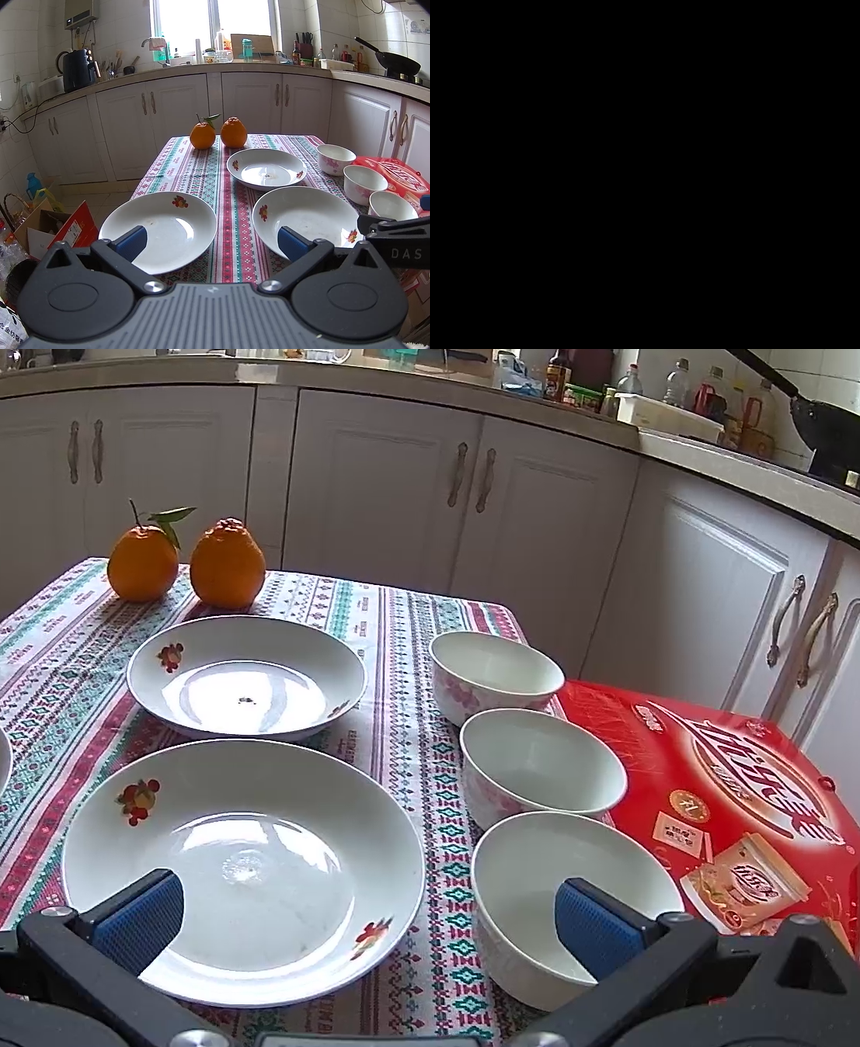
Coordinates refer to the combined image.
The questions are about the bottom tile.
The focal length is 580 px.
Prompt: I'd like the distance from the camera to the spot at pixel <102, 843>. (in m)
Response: It's about 0.257 m away.

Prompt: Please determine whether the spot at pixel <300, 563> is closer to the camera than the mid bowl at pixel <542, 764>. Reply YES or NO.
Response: NO

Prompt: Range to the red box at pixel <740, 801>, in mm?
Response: It's roughly 471 mm from the lens.

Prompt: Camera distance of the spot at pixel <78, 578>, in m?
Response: That's 0.577 m.

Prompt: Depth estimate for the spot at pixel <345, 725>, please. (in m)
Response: It's roughly 0.431 m from the lens.

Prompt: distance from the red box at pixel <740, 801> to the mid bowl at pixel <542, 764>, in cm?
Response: 22.8 cm or so.

